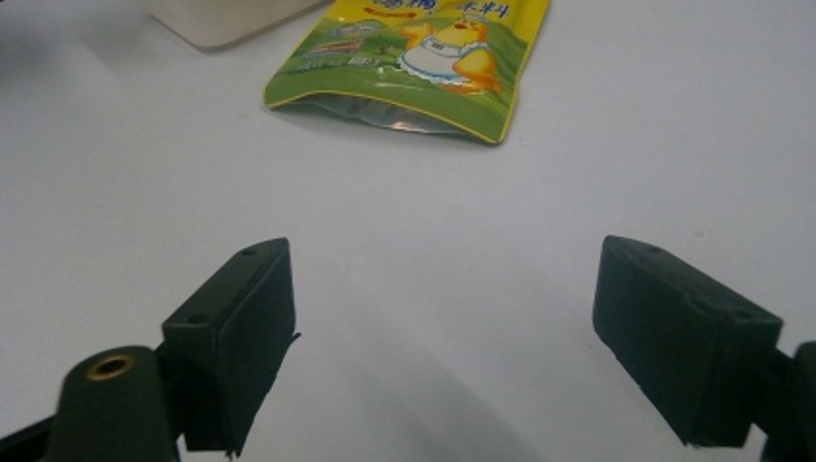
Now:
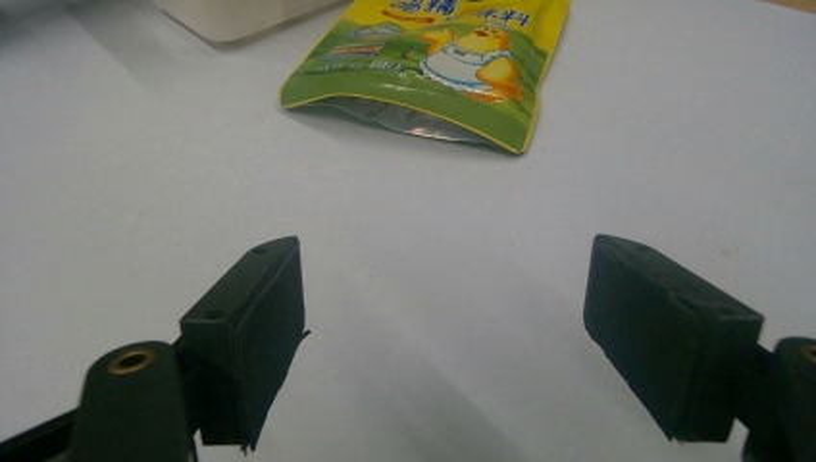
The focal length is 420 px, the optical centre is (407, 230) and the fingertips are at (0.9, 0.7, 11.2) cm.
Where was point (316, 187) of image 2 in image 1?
[299, 184]
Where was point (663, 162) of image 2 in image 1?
[644, 149]
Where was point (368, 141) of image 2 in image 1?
[350, 137]
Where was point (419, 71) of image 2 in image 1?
[396, 66]
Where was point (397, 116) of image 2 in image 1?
[377, 111]
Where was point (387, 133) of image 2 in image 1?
[368, 128]
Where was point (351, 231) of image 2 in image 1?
[334, 226]
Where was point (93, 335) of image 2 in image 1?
[83, 333]
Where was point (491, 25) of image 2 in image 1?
[470, 18]
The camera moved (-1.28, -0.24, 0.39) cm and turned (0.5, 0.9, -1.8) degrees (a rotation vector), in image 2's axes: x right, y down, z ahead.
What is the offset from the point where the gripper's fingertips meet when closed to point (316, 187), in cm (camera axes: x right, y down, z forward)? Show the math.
In image 1: (299, 184)
Lens distortion: small
Without the rotation = (299, 184) rotated by (-0.5, -0.9, 1.8) degrees = (293, 184)
Parallax in x = 293 - 316 = -23 px
Pixels from centre = 293 - 407 = -114 px
Depth = (focal length · move right - pixels from centre · move ahead) / parallax = (420 · (-1.28) - (-114) · 0.39) / (-23) = (-537.6 - (-44.46)) / (-23) = -493.14 / (-23) = 21.4 cm
Right of the camera = (x - centre x) · depth / focal length = (316 - 407) · 21.4 / 420 = -4.6 cm
Down from the camera = (y - centre y) · depth / focal length = (187 - 230) · 21.4 / 420 = -2.2 cm
Offset = (right, down, depth) - fingertips = (-4.6, -2.2, 21.4) - (0.9, 0.7, 11.2) = (-5.5, -2.9, 10.2) cm
Between the fingers? no
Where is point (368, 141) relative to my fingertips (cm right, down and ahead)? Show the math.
In image 1: (350, 137)
Lens distortion: small
Without the rotation = (350, 137) rotated by (-0.5, -0.9, 1.8) degrees = (346, 139)
Parallax in x = 346 - 368 = -22 px
Pixels from centre = 346 - 407 = -61 px
Depth = (focal length · move right - pixels from centre · move ahead) / parallax = (420 · (-1.28) - (-61) · 0.39) / (-22) = (-537.6 - (-23.79)) / (-22) = -513.81 / (-22) = 23.4 cm
Right of the camera = (x - centre x) · depth / focal length = (368 - 407) · 23.4 / 420 = -2.2 cm
Down from the camera = (y - centre y) · depth / focal length = (141 - 230) · 23.4 / 420 = -5.0 cm
Offset = (right, down, depth) - fingertips = (-2.2, -5.0, 23.4) - (0.9, 0.7, 11.2) = (-3.1, -5.7, 12.2) cm
Between the fingers? no
